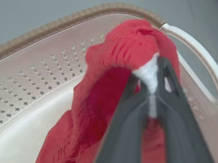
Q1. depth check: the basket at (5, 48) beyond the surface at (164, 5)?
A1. No.

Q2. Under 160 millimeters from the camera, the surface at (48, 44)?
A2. No.

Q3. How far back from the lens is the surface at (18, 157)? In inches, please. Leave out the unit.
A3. 13.9

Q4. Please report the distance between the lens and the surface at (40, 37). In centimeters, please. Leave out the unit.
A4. 24.7

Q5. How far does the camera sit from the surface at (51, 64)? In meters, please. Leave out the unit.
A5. 0.302

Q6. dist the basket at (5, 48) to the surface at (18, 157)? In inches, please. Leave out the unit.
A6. 7.2

